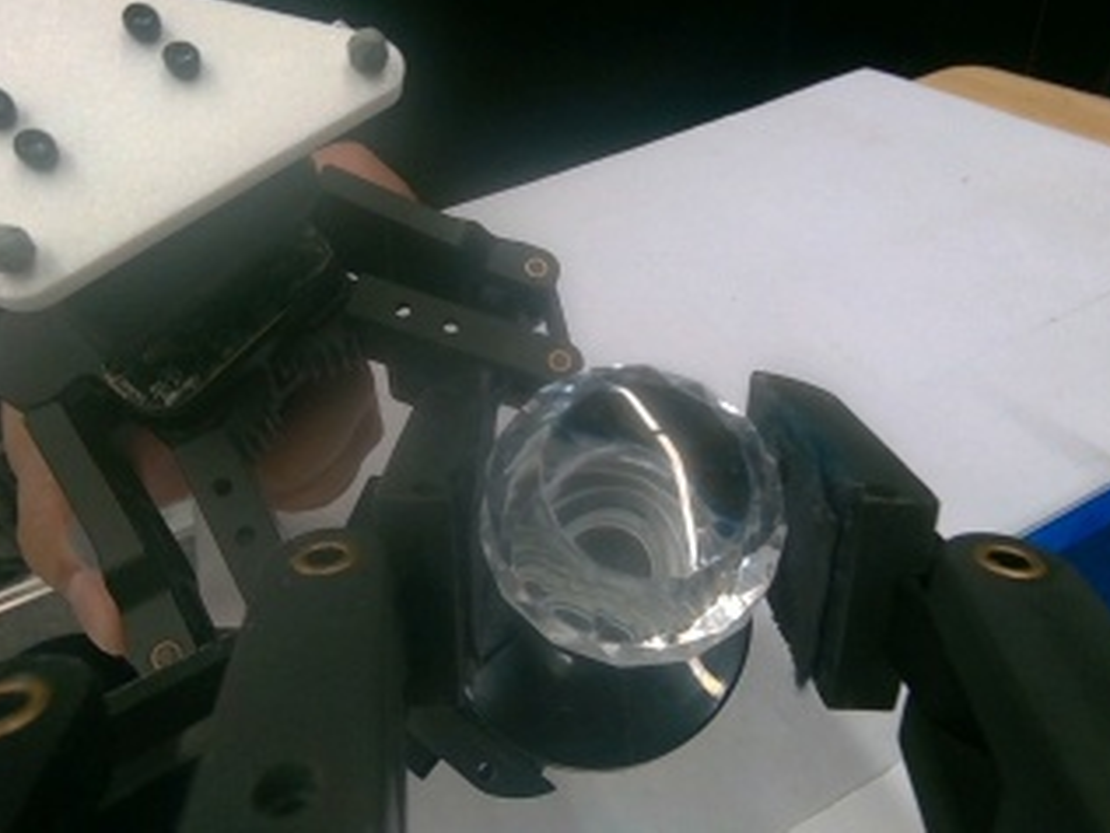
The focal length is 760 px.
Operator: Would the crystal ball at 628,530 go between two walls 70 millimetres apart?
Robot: yes
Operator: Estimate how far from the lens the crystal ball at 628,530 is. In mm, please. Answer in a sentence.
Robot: The crystal ball at 628,530 is at a depth of 86 millimetres.
